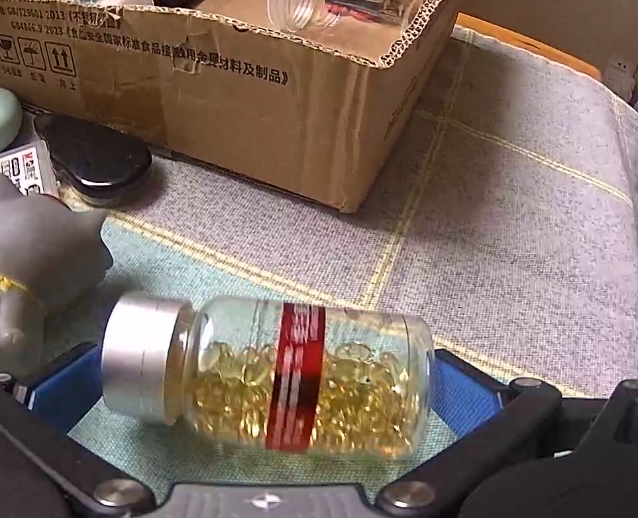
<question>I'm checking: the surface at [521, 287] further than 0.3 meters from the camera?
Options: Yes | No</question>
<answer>No</answer>
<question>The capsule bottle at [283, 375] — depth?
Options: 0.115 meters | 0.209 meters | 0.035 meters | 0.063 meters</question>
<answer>0.115 meters</answer>
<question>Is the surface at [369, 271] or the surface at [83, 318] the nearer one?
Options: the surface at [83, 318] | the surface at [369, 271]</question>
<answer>the surface at [83, 318]</answer>
